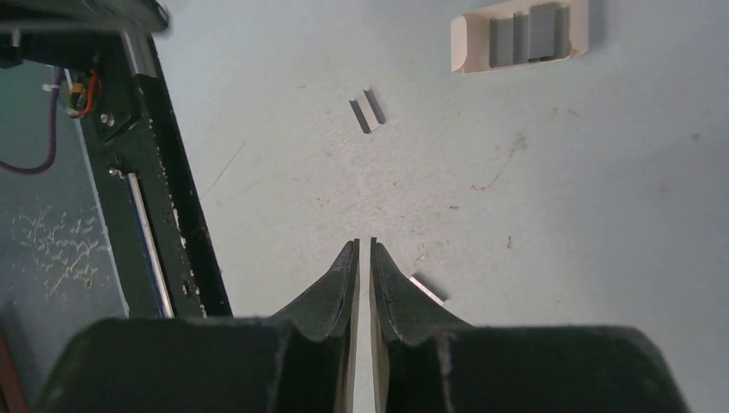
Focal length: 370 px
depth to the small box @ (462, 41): 19.9 centimetres
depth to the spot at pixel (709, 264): 17.1 centimetres
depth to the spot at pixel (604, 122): 18.6 centimetres
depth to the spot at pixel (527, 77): 20.2 centimetres
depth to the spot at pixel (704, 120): 16.8 centimetres
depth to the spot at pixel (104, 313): 41.9 centimetres
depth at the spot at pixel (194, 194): 35.7 centimetres
